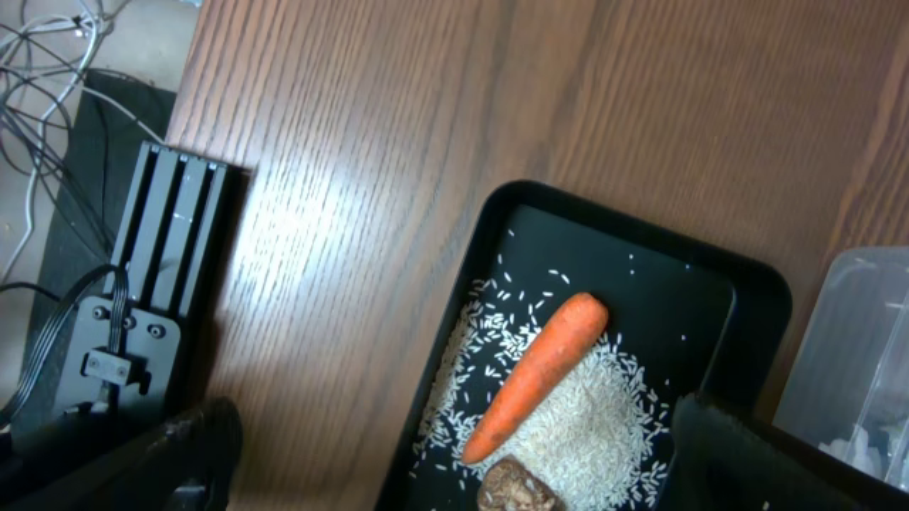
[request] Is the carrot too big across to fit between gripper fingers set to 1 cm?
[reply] yes
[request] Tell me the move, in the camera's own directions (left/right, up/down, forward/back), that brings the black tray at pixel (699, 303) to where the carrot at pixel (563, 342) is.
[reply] 9.4 cm left, 2.2 cm down, 2.1 cm back
